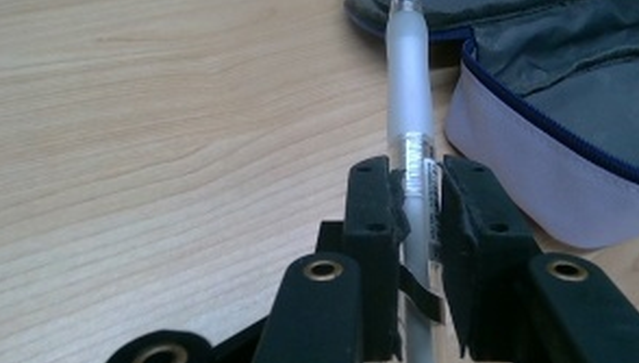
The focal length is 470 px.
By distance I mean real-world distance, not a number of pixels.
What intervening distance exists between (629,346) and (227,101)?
21.0cm

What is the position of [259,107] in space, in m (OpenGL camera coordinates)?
(-0.029, 0.036, -0.234)

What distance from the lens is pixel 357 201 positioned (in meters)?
0.089

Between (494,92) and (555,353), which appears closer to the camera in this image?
(555,353)

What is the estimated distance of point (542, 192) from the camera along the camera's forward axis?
171mm

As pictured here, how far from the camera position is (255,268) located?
0.593ft

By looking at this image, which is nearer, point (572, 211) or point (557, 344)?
point (557, 344)

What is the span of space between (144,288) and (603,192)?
0.539ft

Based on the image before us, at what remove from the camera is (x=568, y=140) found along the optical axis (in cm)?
15.7

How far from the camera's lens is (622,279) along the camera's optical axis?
17.7 cm

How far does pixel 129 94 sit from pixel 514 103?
178mm

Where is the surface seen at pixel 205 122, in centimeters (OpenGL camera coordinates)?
(-5.3, 2.8, -22.7)

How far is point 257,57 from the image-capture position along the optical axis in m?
0.259

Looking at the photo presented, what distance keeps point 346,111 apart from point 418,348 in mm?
161

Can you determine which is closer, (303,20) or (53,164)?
(53,164)

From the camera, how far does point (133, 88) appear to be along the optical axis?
241 millimetres

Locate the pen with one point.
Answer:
[407, 94]

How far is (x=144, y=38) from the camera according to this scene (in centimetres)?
26.7
